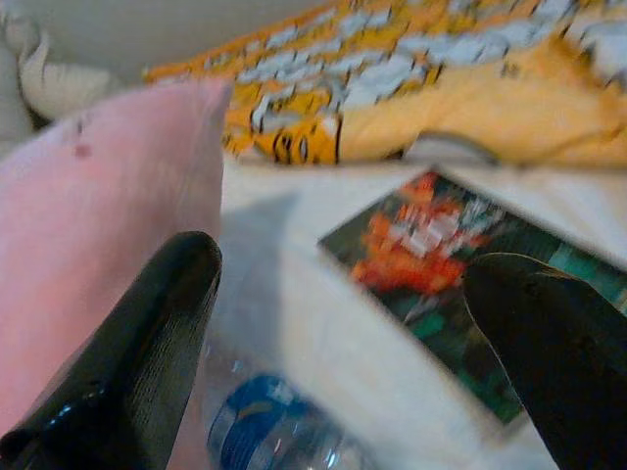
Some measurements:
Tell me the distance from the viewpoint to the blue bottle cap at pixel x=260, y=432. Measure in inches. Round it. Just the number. 8
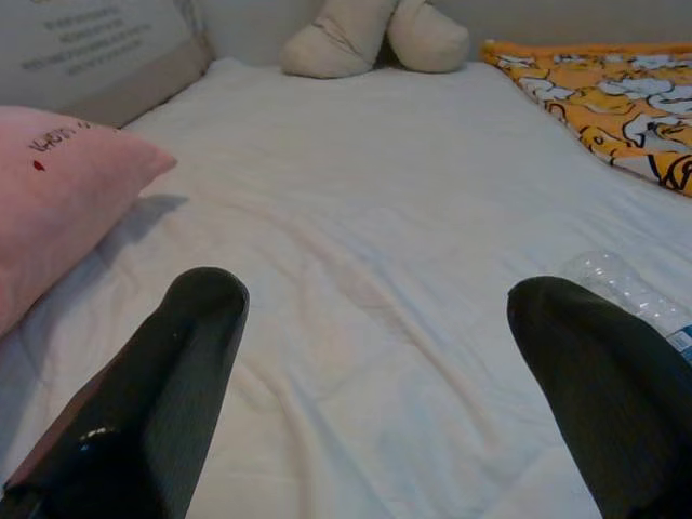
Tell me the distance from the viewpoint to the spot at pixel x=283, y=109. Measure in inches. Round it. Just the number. 34
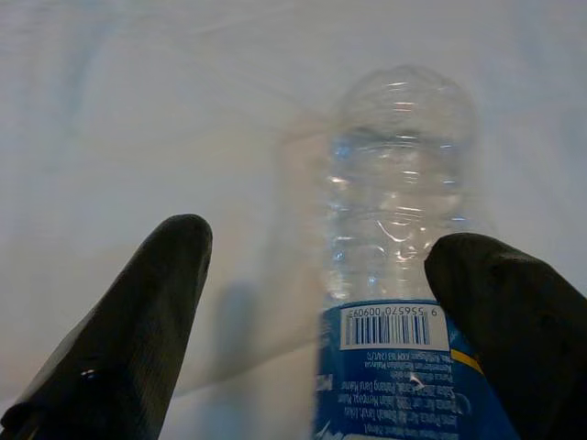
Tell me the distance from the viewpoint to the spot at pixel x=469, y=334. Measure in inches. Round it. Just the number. 3
